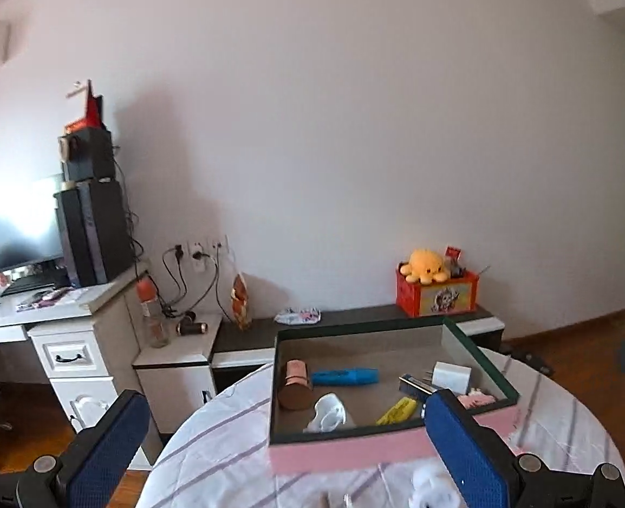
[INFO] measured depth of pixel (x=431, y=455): 11.7 inches
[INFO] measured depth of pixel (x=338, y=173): 54.2 inches
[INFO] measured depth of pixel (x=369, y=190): 55.4 inches
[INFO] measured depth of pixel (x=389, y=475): 11.0 inches
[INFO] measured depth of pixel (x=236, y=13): 46.5 inches
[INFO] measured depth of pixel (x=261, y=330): 52.3 inches
